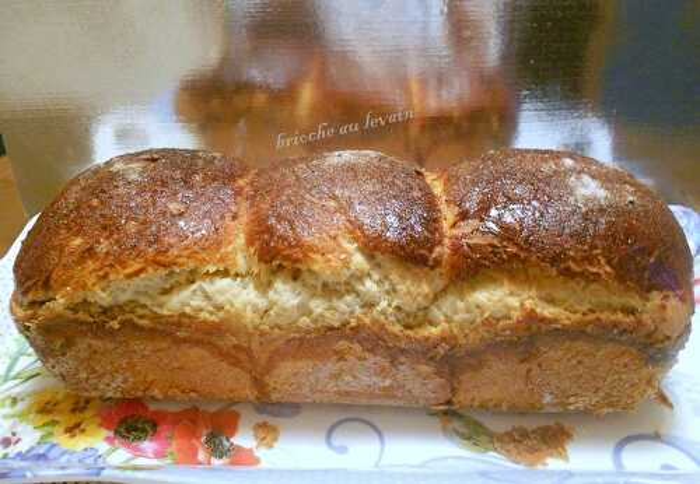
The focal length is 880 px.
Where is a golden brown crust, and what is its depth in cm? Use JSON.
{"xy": [387, 295], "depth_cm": 34.2}
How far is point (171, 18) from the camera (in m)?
0.461
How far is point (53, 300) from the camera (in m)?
0.346
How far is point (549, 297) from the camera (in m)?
0.338
